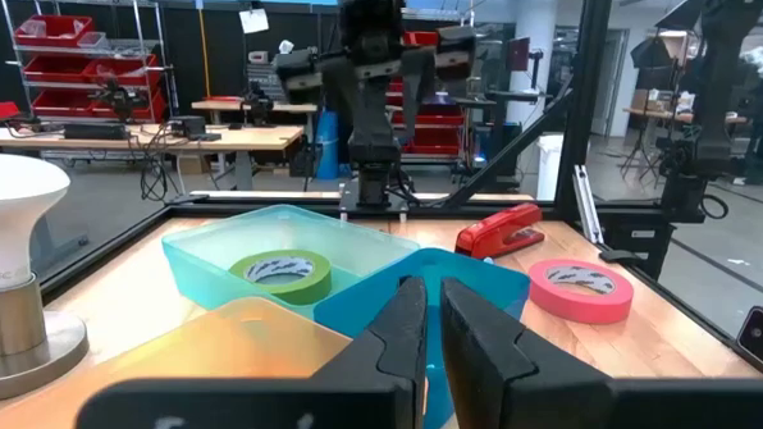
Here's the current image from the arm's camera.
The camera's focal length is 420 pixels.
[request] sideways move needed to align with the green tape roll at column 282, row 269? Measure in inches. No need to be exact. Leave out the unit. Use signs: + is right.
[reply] -6
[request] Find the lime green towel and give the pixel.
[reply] Not found.
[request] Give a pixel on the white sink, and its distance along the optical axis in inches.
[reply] No white sink visible.
